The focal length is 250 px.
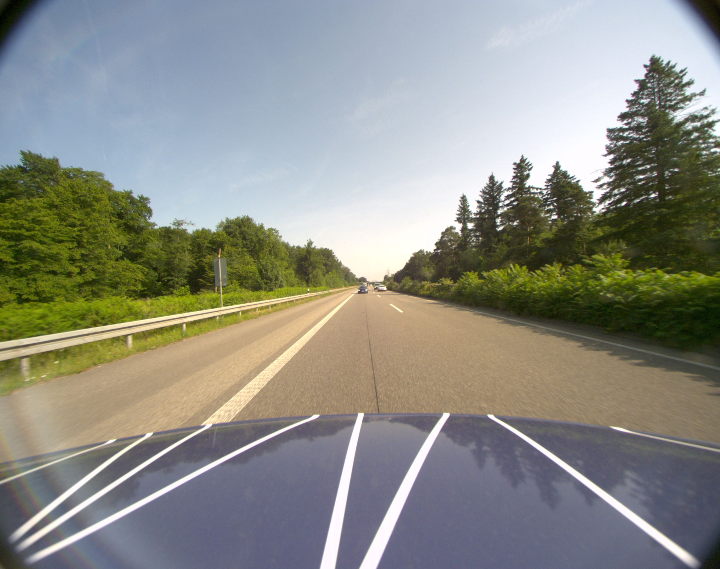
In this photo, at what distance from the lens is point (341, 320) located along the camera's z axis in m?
12.2

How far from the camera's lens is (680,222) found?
27.2 metres

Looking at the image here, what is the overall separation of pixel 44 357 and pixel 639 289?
526 inches

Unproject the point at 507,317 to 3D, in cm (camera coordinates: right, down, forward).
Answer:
(659, 136, 1144)

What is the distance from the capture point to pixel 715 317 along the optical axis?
4829mm

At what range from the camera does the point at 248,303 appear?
51.6 ft

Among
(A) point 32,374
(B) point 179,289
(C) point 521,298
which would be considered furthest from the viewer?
(B) point 179,289

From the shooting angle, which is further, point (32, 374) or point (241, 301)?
point (241, 301)

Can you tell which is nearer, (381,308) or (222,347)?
(222,347)

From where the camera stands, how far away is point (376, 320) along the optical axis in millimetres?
11607

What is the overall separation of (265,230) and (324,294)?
36.6 meters

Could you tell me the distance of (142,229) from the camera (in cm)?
5276

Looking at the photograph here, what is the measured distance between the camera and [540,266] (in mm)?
47873

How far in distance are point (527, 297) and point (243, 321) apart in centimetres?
1252

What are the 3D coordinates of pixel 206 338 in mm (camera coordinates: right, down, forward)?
(-5399, 1773, 8824)

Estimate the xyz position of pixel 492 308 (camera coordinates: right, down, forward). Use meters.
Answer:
(6.86, 1.12, 13.27)

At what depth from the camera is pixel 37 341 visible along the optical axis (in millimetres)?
5178

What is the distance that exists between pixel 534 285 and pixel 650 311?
5.00 meters

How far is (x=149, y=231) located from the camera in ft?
174

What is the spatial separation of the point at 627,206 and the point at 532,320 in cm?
3413

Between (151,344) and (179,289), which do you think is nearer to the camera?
(151,344)

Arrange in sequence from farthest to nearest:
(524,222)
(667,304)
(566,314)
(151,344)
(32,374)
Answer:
(524,222) > (566,314) > (151,344) > (667,304) > (32,374)

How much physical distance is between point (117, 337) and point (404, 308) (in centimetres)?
1325
